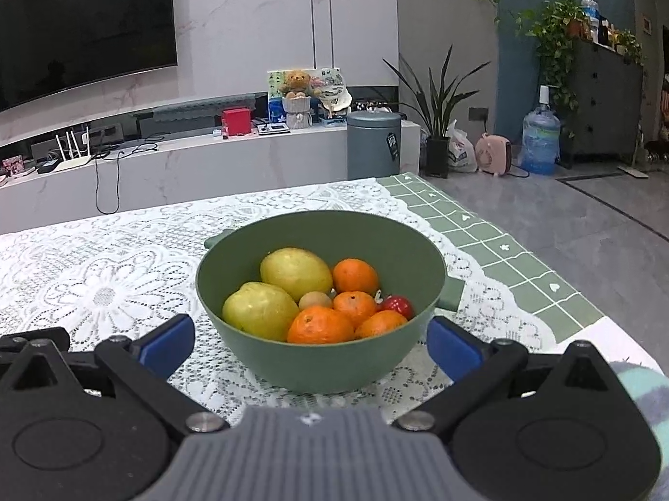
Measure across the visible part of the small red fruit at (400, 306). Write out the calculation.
Real size ≈ 2.8 cm
Edges: (383, 300), (414, 311)
Size in the image = √((414 − 383)² + (311 − 300)²) = 33 px
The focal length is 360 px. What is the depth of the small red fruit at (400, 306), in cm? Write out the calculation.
Distance = focal length × real size ÷ size in the image = 360 × 2.8 ÷ 33 = 30.5 cm
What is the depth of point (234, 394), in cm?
26.2
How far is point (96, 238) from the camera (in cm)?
52.9
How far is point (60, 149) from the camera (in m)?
1.558
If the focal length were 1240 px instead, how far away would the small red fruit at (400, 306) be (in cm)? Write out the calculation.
Distance = focal length × real size ÷ size in the image = 1240 × 2.8 ÷ 33 = 105.2 cm
